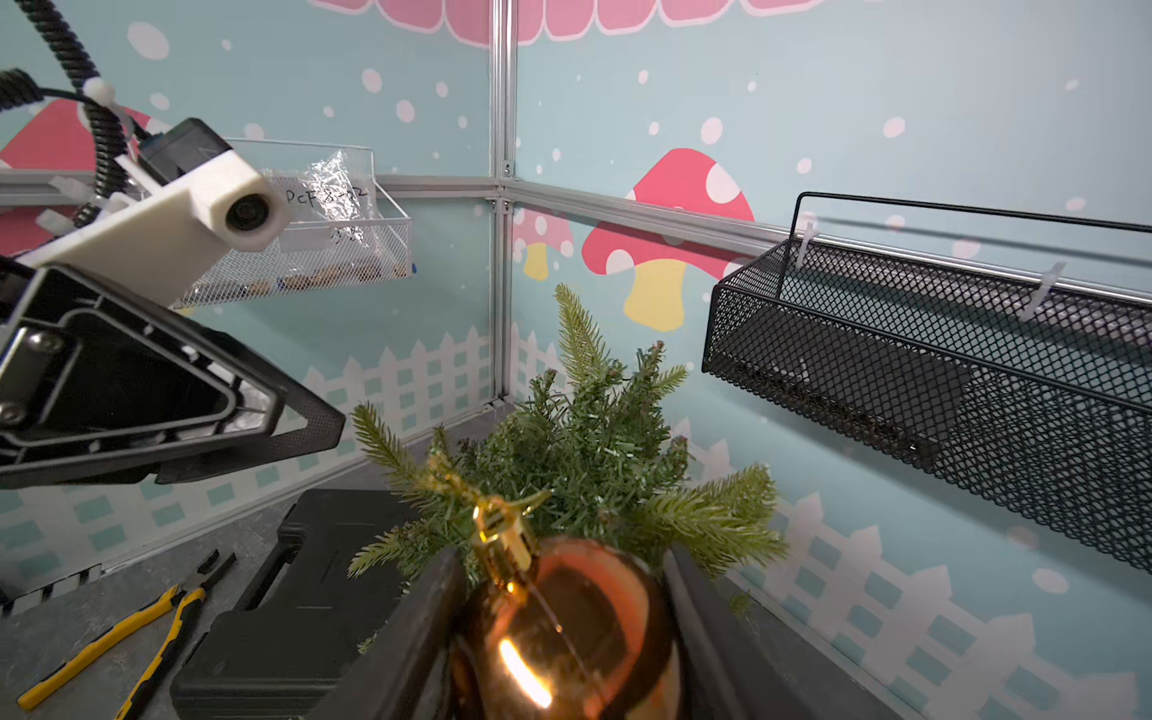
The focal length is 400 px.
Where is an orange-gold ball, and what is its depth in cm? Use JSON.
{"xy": [566, 641], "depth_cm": 6.8}
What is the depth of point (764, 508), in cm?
16.5
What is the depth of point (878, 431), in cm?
27.8
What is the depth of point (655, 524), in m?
0.18
